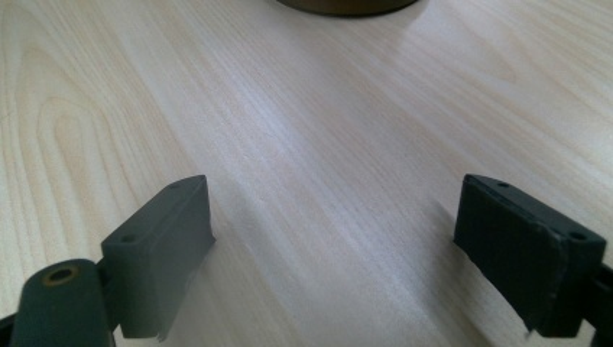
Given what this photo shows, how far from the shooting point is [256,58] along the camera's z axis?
5.59 inches

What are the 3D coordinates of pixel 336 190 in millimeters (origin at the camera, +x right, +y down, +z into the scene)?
(11, 6, 110)

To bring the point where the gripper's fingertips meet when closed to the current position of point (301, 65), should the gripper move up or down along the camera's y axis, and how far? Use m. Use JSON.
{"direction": "up", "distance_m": 0.054}

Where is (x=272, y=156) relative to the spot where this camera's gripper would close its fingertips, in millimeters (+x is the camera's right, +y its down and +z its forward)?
(-21, -12, 4)

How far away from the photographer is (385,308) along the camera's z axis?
91mm

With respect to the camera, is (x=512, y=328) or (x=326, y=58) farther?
(x=326, y=58)

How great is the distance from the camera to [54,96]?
131 millimetres

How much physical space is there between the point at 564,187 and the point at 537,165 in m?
0.011

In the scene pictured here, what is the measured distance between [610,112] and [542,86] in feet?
0.086

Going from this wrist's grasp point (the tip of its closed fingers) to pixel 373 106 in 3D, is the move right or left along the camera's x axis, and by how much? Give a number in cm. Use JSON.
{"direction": "right", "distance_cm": 1.9}

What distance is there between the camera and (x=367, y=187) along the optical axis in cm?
11.0

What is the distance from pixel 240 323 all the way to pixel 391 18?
0.150m

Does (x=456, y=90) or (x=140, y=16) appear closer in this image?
(x=456, y=90)

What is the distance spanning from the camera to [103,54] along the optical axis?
14.3 centimetres

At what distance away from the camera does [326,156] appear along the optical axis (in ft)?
0.382

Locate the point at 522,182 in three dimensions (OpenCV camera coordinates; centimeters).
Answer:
(7.7, 0.4, 11.1)

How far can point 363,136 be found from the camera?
12.1cm

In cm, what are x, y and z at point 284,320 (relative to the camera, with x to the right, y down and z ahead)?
(-0.6, 4.2, 9.0)

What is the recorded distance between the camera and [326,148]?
0.388 feet

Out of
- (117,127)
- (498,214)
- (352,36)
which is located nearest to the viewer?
(498,214)

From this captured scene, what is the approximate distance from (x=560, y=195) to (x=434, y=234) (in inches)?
1.91

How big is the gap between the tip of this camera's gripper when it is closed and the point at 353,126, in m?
0.029

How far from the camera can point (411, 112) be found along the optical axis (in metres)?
0.127

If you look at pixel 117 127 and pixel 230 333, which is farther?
pixel 117 127

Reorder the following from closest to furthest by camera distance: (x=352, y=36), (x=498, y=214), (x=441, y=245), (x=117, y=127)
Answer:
(x=498, y=214) < (x=441, y=245) < (x=117, y=127) < (x=352, y=36)

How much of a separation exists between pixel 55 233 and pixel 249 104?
0.080 m

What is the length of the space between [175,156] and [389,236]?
8.1cm
